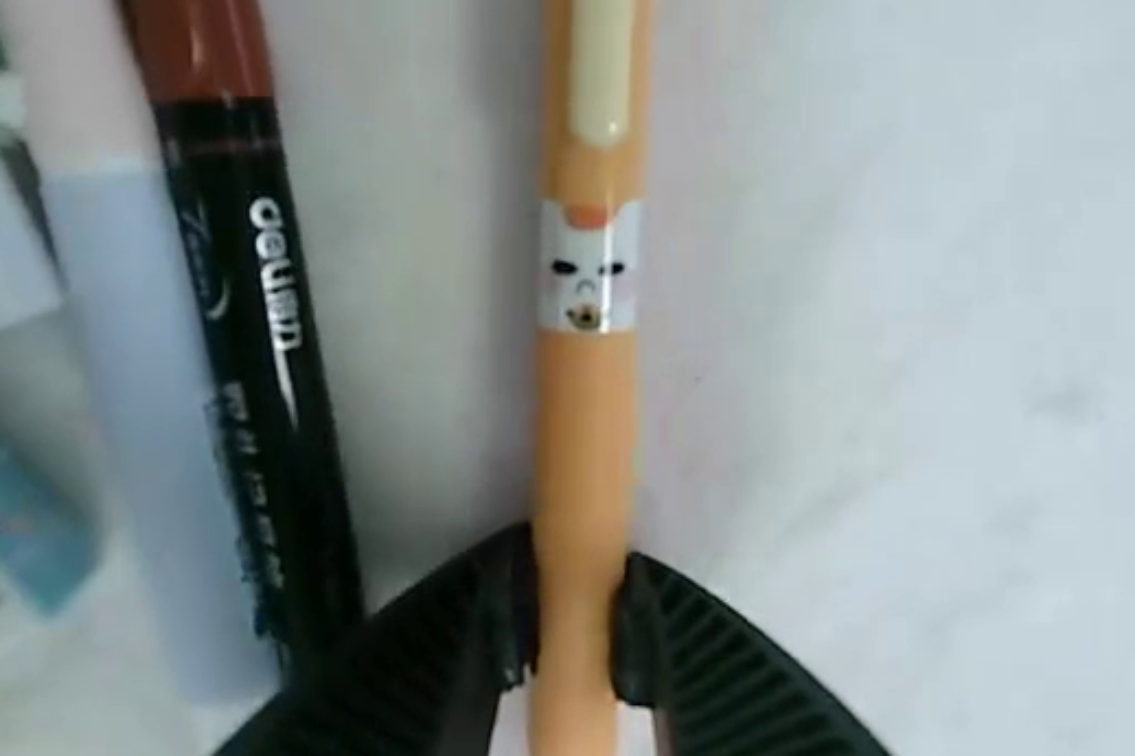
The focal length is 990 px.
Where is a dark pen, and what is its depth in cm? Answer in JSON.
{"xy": [250, 305], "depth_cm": 12.0}
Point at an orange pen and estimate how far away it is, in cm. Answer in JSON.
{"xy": [586, 325], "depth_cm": 12.5}
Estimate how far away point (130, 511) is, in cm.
12.9
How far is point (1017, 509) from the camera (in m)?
0.151
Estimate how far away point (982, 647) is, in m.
0.158
